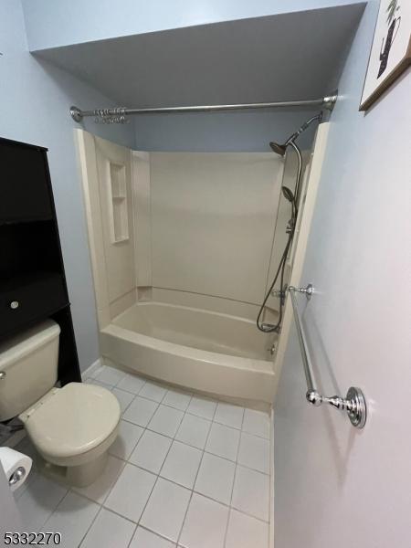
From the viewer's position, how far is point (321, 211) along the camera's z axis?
1043mm

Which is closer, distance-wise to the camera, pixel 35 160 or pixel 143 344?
pixel 35 160

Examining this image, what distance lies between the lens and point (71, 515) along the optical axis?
3.50 feet

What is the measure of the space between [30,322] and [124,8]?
1509 millimetres

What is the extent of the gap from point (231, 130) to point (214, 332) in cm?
195

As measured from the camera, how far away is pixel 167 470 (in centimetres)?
127

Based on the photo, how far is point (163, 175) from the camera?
2.06 m

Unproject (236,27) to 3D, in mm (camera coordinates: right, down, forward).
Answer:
(128, -1032, 912)

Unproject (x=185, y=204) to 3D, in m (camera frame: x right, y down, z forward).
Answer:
(-0.19, -0.67, 2.09)

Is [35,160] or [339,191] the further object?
[35,160]

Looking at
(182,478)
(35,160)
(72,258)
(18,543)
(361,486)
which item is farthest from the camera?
(72,258)

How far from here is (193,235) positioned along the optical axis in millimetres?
2164

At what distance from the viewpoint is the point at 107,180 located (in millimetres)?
1733

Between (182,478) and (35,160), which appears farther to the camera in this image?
(182,478)

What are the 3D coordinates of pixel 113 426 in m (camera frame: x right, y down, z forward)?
(-0.46, 0.76, 1.09)

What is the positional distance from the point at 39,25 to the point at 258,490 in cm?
270

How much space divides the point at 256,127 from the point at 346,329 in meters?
1.95

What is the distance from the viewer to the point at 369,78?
24.5 inches

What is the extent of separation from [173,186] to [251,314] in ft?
4.81

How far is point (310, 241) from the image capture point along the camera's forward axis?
3.99ft

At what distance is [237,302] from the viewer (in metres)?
2.22

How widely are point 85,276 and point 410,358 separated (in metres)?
1.86

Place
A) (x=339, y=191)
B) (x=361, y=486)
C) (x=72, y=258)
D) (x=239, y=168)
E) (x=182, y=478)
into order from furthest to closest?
(x=239, y=168) > (x=72, y=258) > (x=182, y=478) > (x=339, y=191) > (x=361, y=486)
